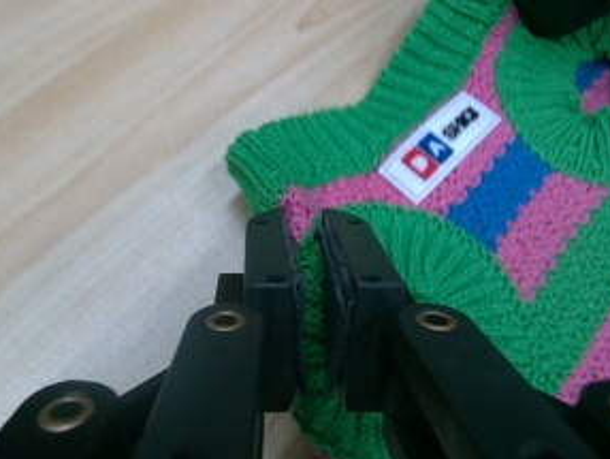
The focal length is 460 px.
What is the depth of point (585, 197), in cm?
11.1
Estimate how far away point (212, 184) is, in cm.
13.1
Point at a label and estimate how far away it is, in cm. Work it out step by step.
Pixel: (438, 144)
Opposite edges: (420, 125), (457, 163)
Size in the image = √((457 - 420)² + (163 - 125)²) = 53 px
True size ≈ 1.4 cm
Distance = focal length × true size / size in the image = 460 × 1.4 / 53 = 12.2 cm
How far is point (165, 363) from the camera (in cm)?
11.1
